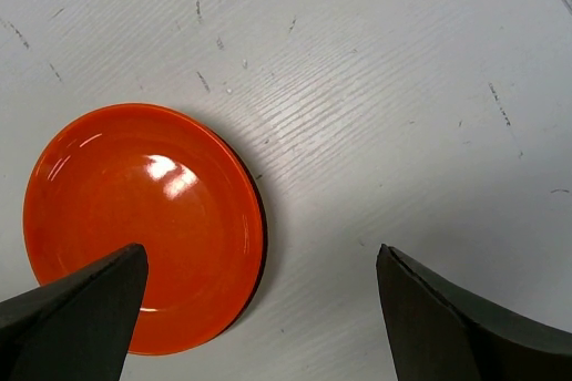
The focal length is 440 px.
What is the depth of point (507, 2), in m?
0.233
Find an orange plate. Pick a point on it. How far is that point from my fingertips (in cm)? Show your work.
Where the fingertips would meet: at (261, 256), depth: about 14.9 cm
Orange plate: at (135, 173), depth: about 26.7 cm
Forward = object depth - fingertip depth = 26.7 - 14.9 = 11.8 cm
Right of the fingertips: about -8.2 cm
Down from the fingertips: about -3.8 cm
Total distance = sqrt(forward^2 + right^2 + down^2) = sqrt(11.8^2 + (-8.2)^2 + (-3.8)^2) = 14.9 cm
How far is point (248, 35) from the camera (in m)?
0.262
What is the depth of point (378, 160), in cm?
25.4
